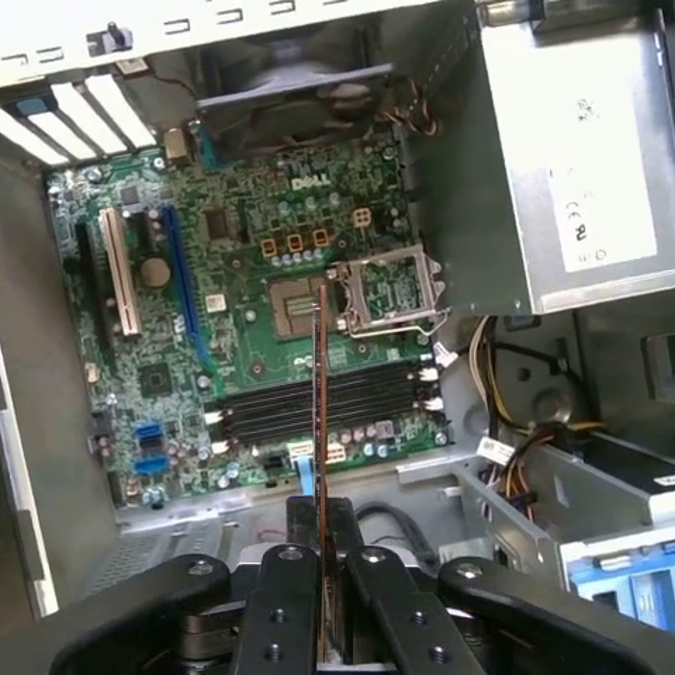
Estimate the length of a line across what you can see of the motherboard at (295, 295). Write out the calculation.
Physical size ≈ 24.6 cm
Edge pixels: (78, 332), (433, 272)
Apparent size = √((433 − 78)² + (332 − 272)²) = 360 px
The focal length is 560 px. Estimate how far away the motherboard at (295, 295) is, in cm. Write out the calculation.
Distance = focal length × physical size ÷ apparent size = 560 × 24.6 ÷ 360 = 38.3 cm
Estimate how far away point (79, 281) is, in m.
0.387
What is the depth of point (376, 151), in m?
0.384
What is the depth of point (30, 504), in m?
0.243
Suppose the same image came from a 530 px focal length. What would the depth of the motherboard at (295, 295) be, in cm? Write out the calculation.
Distance = focal length × physical size ÷ apparent size = 530 × 24.6 ÷ 360 = 36.2 cm
